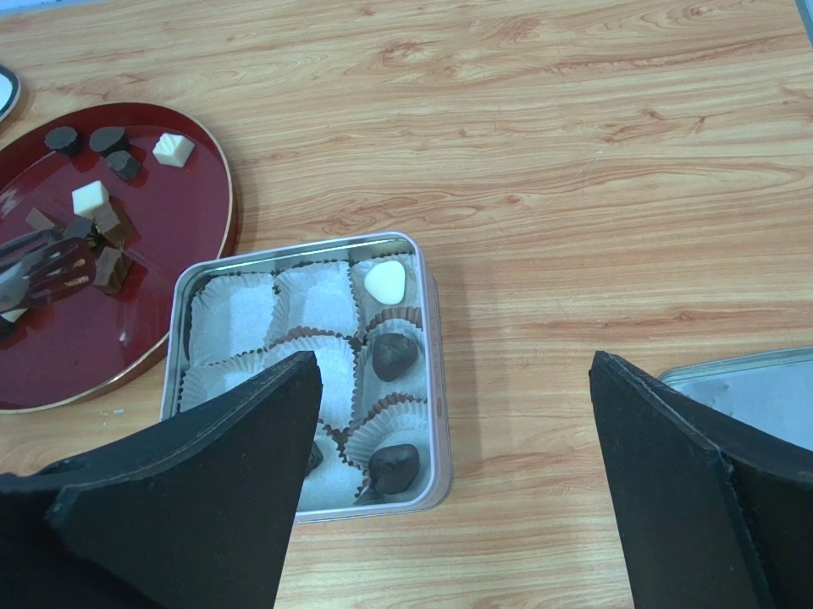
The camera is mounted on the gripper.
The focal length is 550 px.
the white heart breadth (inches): 1.2
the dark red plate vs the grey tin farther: dark red plate
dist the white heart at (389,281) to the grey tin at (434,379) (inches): 3.5
